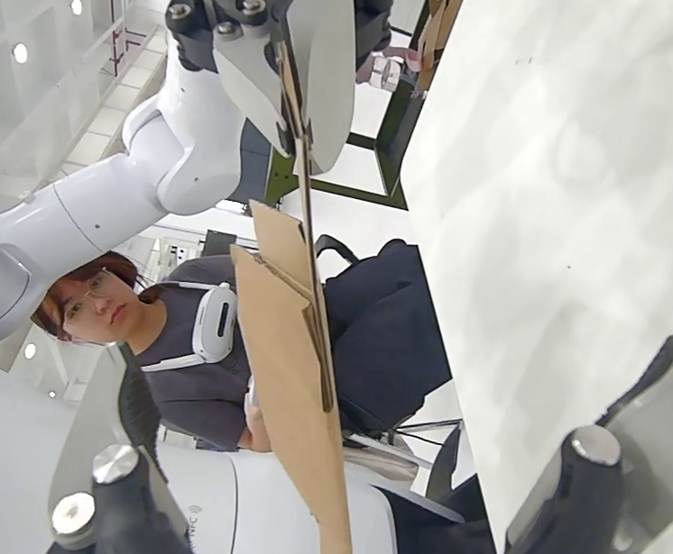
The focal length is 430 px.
Could you work out the distance between the spot at column 56, row 446 and the spot at column 239, row 91? Report lengths in centimetres. No need to be exact. 37
Is the spot at column 348, row 331 at less than 200 centimetres from the camera? True or false? true
In this picture, how far from the camera is the spot at column 56, row 446? Report lengths in centimetres. No need to be exact. 37
how far is it the spot at column 431, row 319 to the spot at column 630, row 553
Report lengths in centimetres. No need to be exact. 73
Order the spot at column 411, row 295 and the spot at column 239, row 91 by distance to the camera: which is closest? spot at column 239, row 91
Farther one, the spot at column 335, row 30 or the spot at column 431, row 319? spot at column 431, row 319
i need the depth for the spot at column 630, row 553
Report lengths in centimetres. No need to be exact. 6
